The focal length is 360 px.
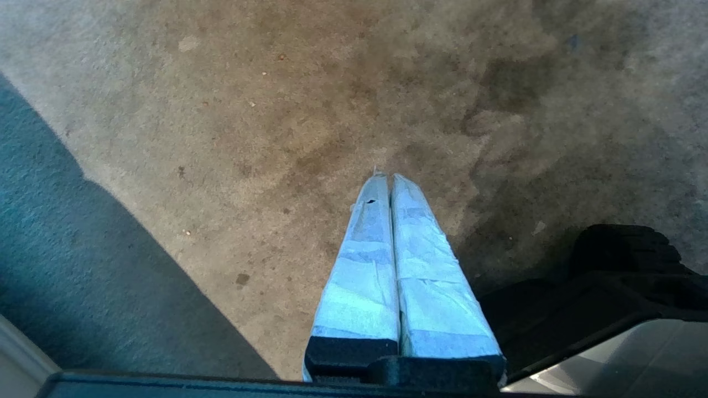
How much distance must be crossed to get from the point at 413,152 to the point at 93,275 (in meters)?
0.533

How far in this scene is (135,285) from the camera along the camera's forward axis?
56.9 centimetres

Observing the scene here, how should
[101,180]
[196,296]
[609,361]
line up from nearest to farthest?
[609,361] < [101,180] < [196,296]

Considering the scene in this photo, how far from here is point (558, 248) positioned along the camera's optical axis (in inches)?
20.55

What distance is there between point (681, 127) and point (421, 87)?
34.4 centimetres

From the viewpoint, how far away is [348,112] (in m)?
0.475

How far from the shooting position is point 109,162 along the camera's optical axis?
50.9 centimetres

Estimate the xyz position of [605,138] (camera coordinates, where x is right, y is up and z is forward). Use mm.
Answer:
(336, 90, 472)

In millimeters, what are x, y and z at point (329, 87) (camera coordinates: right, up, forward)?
(-30, 155, 467)

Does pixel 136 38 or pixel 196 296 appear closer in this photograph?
pixel 136 38

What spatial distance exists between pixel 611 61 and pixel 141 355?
0.827 metres

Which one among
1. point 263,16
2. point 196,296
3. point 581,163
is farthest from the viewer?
point 196,296

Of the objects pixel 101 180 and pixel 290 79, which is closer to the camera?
pixel 290 79

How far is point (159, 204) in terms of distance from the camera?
524 mm

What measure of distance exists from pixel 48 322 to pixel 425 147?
0.675 metres

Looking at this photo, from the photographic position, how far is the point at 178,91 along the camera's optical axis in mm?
475

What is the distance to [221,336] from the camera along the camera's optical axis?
0.589m

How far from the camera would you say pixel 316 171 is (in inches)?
19.71

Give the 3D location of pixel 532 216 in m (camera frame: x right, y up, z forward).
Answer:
(0.256, -0.016, 0.509)

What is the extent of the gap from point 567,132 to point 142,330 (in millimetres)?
713

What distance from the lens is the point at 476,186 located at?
1.636ft

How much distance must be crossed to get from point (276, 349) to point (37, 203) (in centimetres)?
42.4

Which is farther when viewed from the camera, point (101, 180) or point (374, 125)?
point (101, 180)
